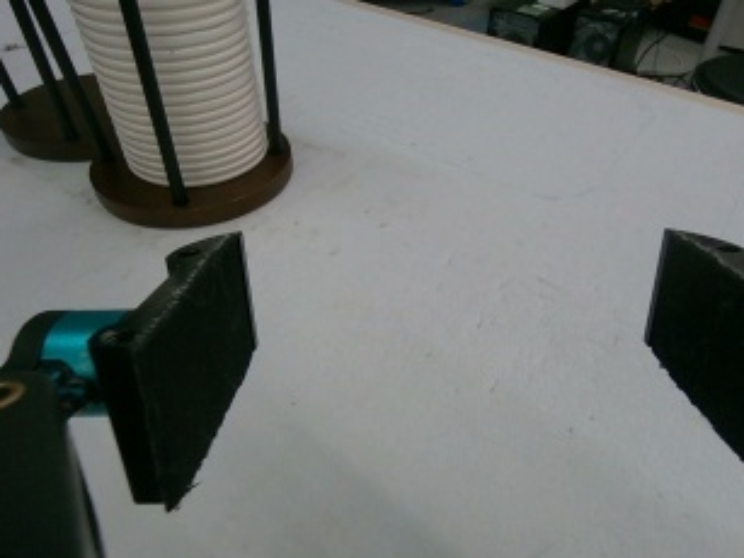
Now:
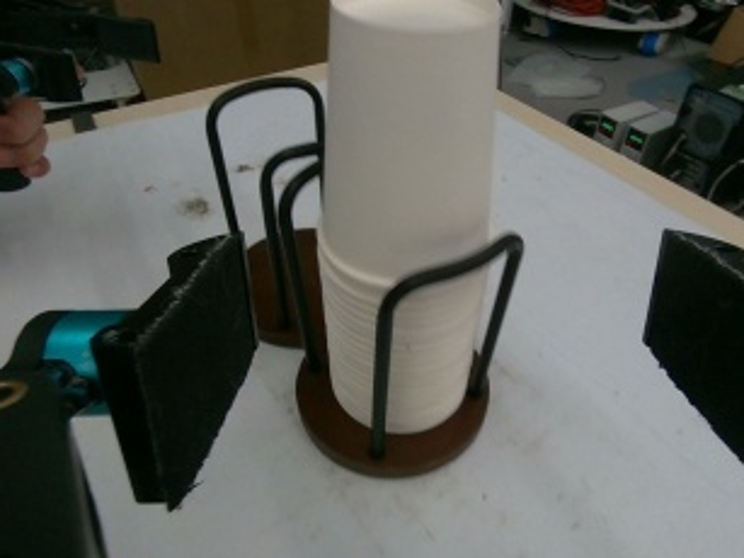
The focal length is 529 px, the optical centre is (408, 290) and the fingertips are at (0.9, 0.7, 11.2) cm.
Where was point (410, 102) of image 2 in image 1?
out of view
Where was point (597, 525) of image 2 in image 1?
[403, 221]
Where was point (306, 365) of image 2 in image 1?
[99, 160]
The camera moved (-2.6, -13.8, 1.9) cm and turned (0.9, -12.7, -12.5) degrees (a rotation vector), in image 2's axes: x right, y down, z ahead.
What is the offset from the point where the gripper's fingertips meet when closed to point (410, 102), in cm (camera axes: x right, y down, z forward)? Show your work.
Match in image 1: out of view, so can't triangulate
Depth by eye ≈ 16.0 cm
Right of the camera = (x - centre x) * depth / focal length = (410 - 408) * 16.0 / 529 = 0.1 cm
Down from the camera = (y - centre y) * depth / focal length = (102 - 290) * 16.0 / 529 = -5.7 cm
Offset = (right, down, depth) - fingertips = (0.1, -5.7, 16.0) - (0.9, 0.7, 11.2) = (-0.8, -6.4, 4.8) cm
Between the fingers? no
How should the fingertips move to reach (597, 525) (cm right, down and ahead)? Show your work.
Match in image 1: (403, 221)
Lens distortion: small
With the camera's turn undone = (403, 221) rotated by (-0.9, 12.7, 12.5) degrees = (536, 241)
Shift in y = 241 - 525 = -284 px
Pixels from centre = 241 - 290 = -49 px
Depth = (focal length * move down - pixels from centre * move ahead) / shift = (529 * (-13.8) - (-49) * 1.9) / (-284) = (-7300.2 - (-93.1)) / (-284) = -7207.1 / (-284) = 25.4 cm
Right of the camera = (x - centre x) * depth / focal length = (597 - 408) * 25.4 / 529 = 9.1 cm
Down from the camera = (y - centre y) * depth / focal length = (525 - 290) * 25.4 / 529 = 11.3 cm
Offset = (right, down, depth) - fingertips = (9.1, 11.3, 25.4) - (0.9, 0.7, 11.2) = (8.2, 10.6, 14.2) cm
Between the fingers? no
